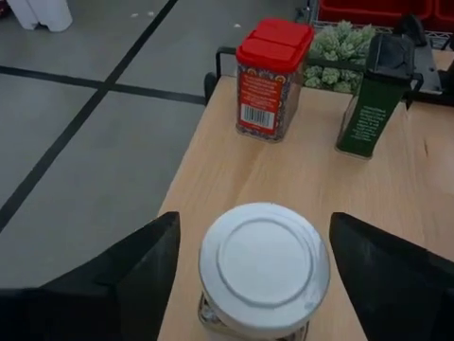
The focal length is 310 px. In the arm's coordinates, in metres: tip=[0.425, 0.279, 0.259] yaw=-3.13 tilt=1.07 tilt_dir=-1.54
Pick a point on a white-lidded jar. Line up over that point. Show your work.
White-lidded jar: pixel (264, 263)
Going straight down, the gripper lands at: (257, 227)
Error right in the image: about 0.002 m
Error up in the image: about -0.014 m
Image right, in the arm's axes = (cos(yaw), sin(yaw)) = (cos(-3.13), sin(-3.13)) = (-1.000, -0.012)
Image up, in the arm's axes = (-sin(yaw), cos(yaw)) = (0.012, -1.000)
Move = error right * image right + error up * image up = 0.002 * (-1.000, -0.012) + (-0.014) * (0.012, -1.000) = (-0.002, 0.014) m
Target = tip + move = (0.425, 0.279) + (-0.002, 0.014) = (0.423, 0.293) m
Length of the move = sqrt((-0.002)^2 + 0.014^2) = 0.014 m
Lined up before moving (within 0.02 m)? 0.014 < 0.02, so yes
